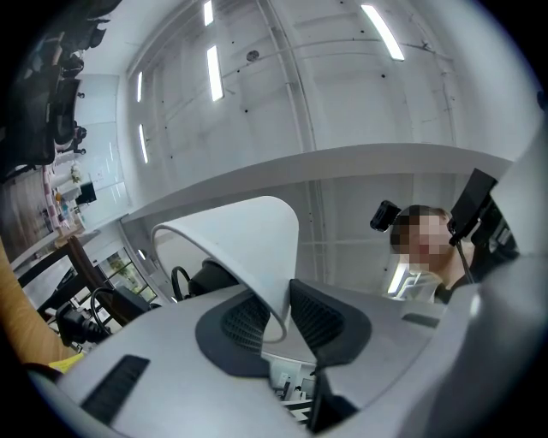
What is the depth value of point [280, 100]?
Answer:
1.86 metres
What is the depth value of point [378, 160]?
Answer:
0.72 metres
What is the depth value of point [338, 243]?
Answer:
2.37 metres
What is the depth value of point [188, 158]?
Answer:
3.02 metres
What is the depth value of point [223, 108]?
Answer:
2.23 metres
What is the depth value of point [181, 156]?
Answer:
3.08 metres
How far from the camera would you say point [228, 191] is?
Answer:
1.23 metres
